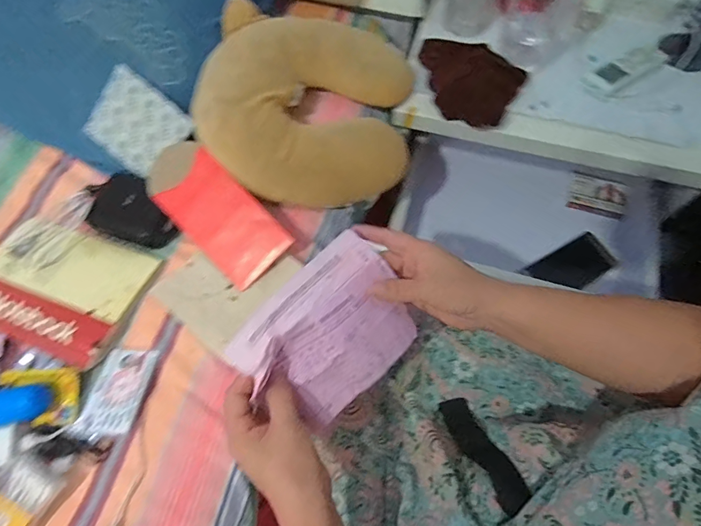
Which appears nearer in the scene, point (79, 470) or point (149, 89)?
point (79, 470)

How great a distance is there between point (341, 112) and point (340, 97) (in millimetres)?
20

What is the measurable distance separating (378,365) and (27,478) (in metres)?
0.341

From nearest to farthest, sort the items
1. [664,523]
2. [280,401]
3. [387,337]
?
1. [664,523]
2. [280,401]
3. [387,337]

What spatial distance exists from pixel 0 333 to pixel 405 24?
2.256ft

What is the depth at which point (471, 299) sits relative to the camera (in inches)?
14.62

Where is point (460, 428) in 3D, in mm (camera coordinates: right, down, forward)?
(122, 183, 471)

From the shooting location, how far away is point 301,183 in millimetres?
513

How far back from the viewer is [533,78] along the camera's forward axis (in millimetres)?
604

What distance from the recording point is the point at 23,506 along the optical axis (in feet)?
1.269

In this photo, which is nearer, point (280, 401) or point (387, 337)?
point (280, 401)

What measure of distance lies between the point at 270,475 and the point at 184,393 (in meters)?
0.170

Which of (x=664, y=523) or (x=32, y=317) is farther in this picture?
(x=32, y=317)

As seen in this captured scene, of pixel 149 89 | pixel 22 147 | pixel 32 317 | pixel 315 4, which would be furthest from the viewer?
pixel 315 4

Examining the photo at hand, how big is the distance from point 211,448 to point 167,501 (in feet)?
0.192

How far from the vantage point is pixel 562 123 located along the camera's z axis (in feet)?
1.930

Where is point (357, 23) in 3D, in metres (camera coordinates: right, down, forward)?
(0.012, -0.393, 0.700)

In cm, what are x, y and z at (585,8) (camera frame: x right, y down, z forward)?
(34.1, -36.9, 61.9)

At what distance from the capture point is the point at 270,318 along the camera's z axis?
36.4 centimetres

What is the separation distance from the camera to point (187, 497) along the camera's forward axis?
419 millimetres

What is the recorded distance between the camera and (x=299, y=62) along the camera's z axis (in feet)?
1.919

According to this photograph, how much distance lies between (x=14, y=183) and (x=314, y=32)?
446 mm

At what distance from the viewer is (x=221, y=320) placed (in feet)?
1.587
